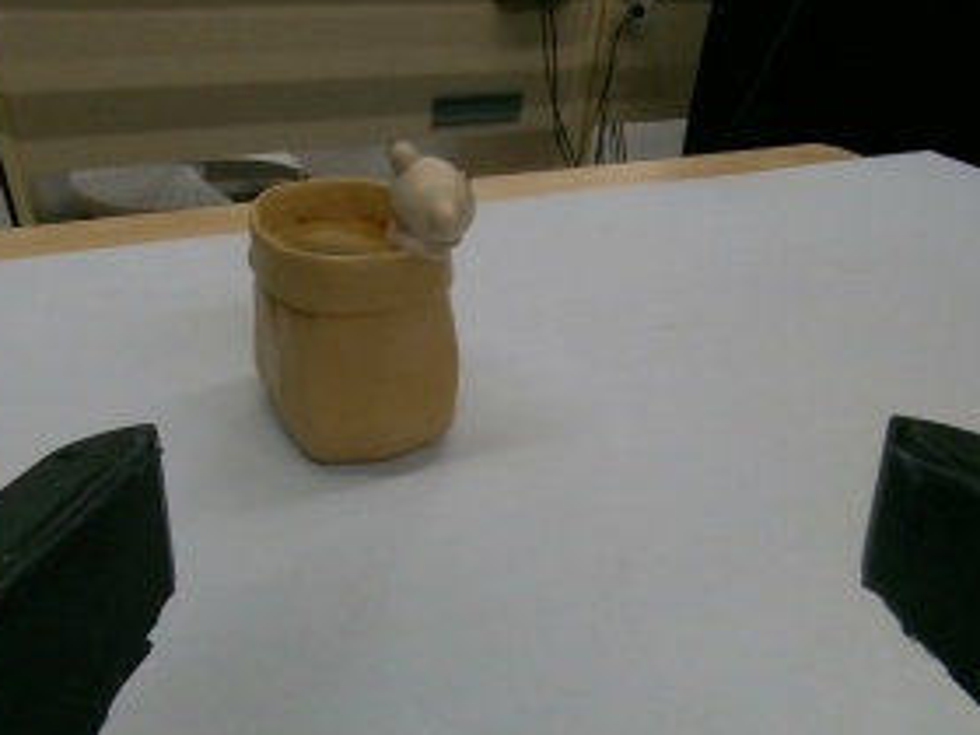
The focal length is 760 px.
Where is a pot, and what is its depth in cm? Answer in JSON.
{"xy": [358, 327], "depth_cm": 24.5}
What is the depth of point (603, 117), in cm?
170.1
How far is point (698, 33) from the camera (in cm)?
168.2
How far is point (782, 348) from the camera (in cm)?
35.9
